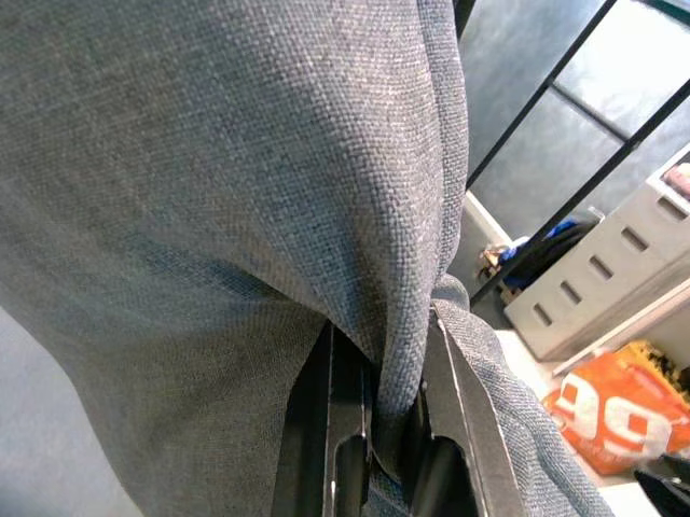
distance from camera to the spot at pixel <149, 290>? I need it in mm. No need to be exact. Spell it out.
ninety-six millimetres

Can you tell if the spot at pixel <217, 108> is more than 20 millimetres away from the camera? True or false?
true

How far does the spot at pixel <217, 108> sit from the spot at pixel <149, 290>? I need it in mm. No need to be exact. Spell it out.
fifty-one millimetres

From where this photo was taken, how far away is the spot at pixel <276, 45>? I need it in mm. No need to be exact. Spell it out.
sixty millimetres

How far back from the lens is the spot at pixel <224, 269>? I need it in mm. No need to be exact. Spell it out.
eighty-six millimetres

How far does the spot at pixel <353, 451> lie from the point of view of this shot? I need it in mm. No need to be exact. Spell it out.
sixty-six millimetres

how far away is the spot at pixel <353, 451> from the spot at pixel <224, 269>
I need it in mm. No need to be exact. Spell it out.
forty-one millimetres

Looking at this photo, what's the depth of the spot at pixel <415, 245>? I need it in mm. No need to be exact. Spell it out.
sixty-eight millimetres

